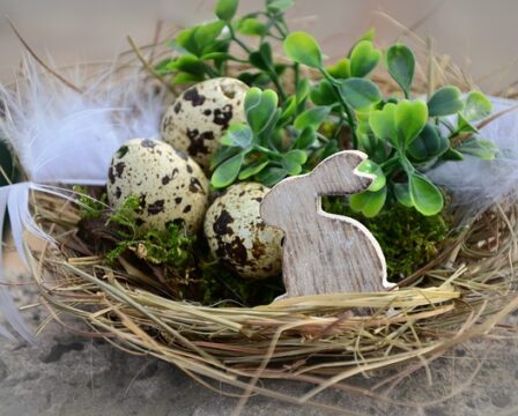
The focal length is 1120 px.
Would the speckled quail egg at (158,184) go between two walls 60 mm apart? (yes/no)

yes

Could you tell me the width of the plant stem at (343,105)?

2 mm

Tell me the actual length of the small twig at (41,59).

37 mm

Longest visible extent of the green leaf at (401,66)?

16 mm

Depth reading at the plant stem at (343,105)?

327 mm

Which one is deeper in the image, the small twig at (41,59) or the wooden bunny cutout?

the small twig

